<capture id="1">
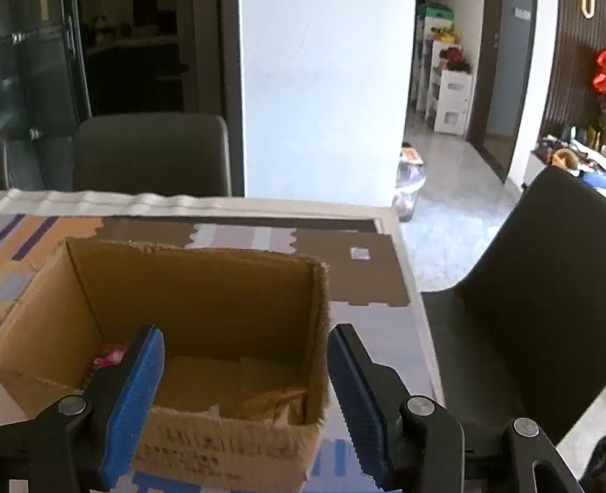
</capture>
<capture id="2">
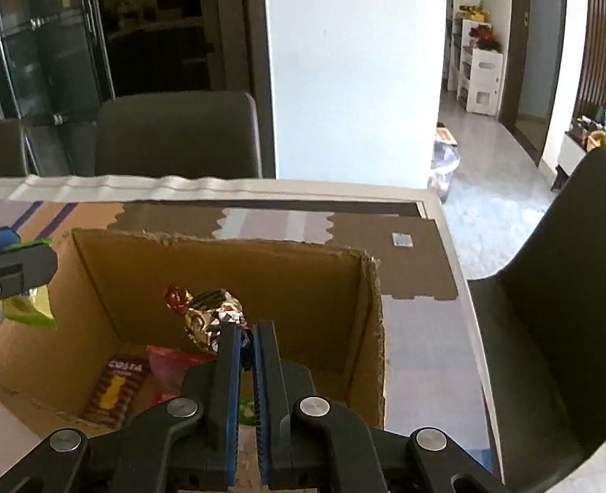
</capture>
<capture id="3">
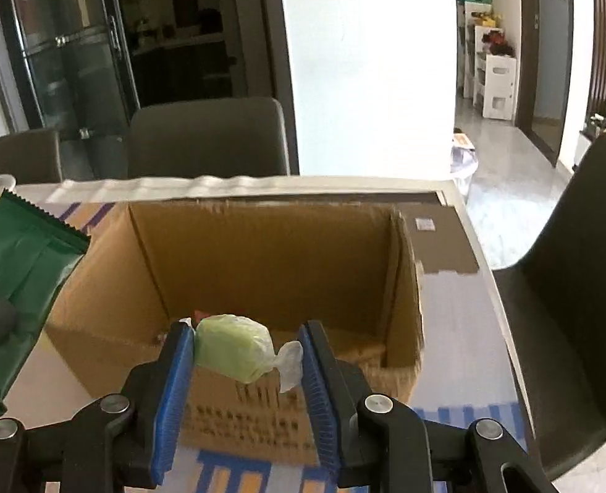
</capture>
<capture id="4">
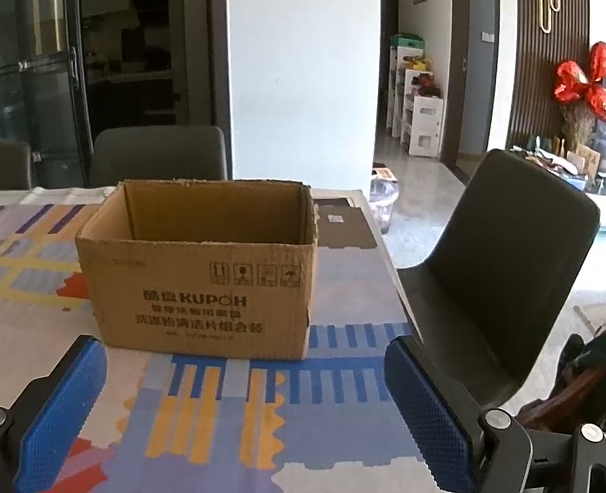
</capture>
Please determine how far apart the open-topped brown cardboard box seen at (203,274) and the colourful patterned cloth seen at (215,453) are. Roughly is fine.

Looks like 17 cm.

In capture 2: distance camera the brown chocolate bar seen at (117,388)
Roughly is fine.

It's 30 cm away.

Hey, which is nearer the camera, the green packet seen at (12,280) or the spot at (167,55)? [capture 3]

That would be the green packet seen at (12,280).

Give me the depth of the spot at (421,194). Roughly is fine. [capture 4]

Around 282 cm.

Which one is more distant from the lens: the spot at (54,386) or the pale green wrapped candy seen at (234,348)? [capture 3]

My answer is the spot at (54,386).

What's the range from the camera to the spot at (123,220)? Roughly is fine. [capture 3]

Approximately 30 cm.

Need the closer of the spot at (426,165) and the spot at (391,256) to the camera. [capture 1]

It looks like the spot at (391,256) is nearer.

